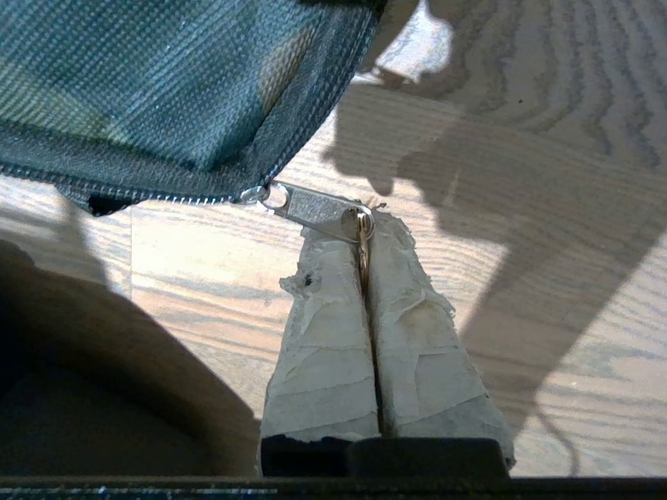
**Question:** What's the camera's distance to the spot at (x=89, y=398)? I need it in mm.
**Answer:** It's about 374 mm away.

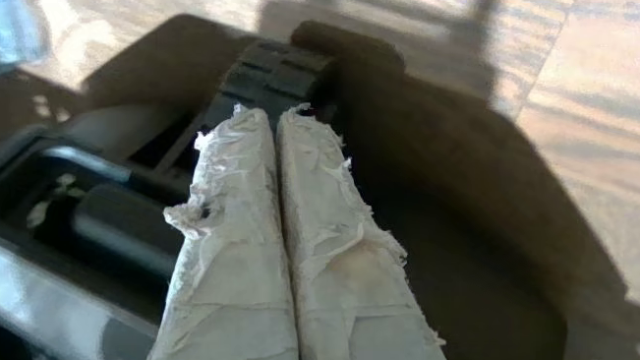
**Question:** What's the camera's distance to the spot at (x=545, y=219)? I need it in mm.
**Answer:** It's about 507 mm away.

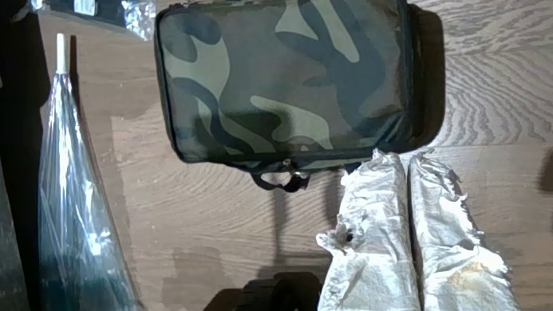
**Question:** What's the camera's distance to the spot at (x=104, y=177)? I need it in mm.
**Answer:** It's about 984 mm away.

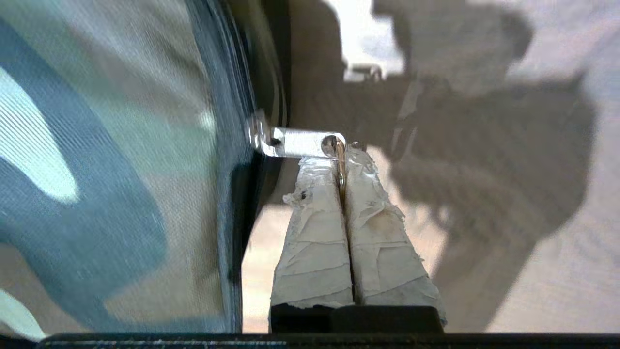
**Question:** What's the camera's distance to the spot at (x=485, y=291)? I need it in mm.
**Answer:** It's about 364 mm away.

